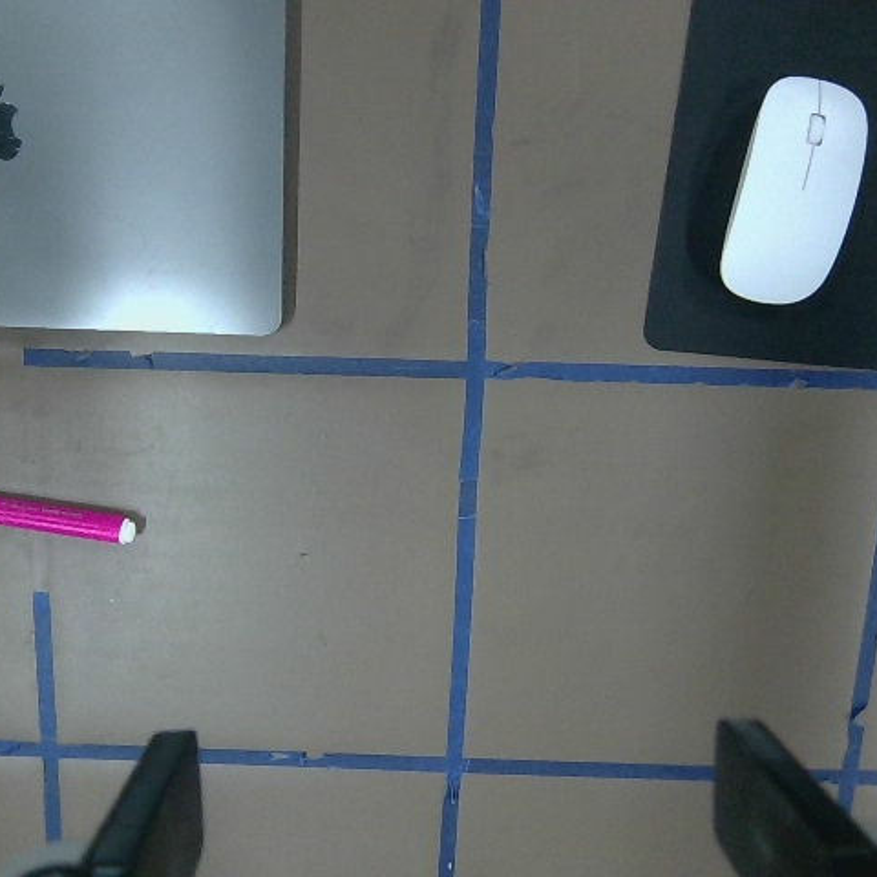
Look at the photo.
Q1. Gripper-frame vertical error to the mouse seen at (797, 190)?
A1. 0.158 m up

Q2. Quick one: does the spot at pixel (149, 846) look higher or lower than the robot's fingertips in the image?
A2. lower

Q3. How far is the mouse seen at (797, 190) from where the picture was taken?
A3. roughly 0.424 m

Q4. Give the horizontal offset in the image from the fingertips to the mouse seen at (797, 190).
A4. 0.192 m to the right

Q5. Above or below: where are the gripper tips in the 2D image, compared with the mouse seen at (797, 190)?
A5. below

